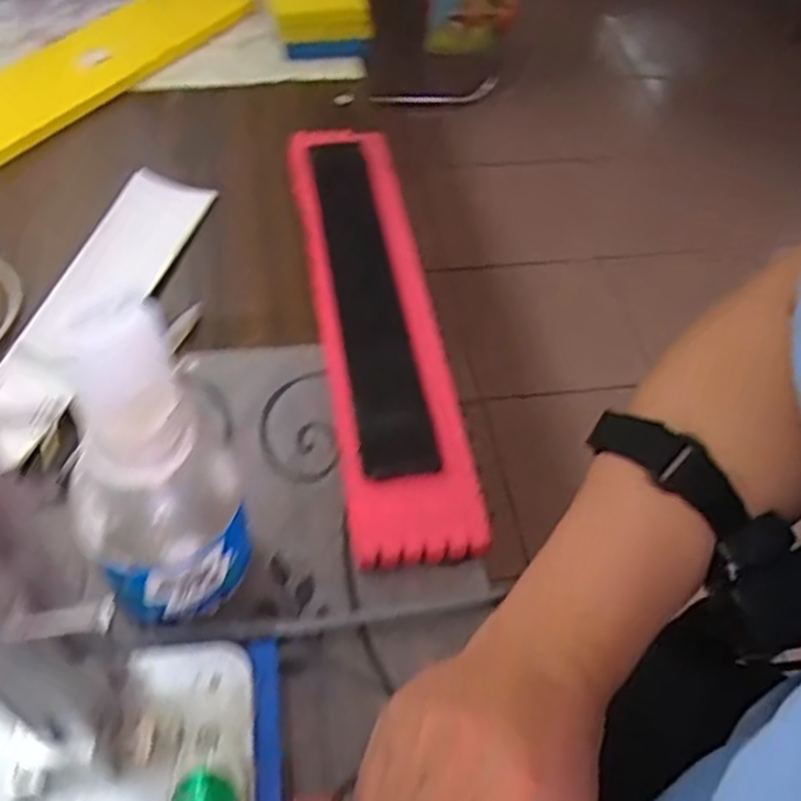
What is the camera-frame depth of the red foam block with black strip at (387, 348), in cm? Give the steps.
Edge pixels: (354, 130), (426, 564)
True size across the view ≈ 26.9 cm
Size in pixels = √((426 - 354)² + (564 - 130)²) = 440 px
Focal length ≈ 790 px
Depth = focal length · true size / size in pixels = 790 · 26.9 / 440 = 48.3 cm
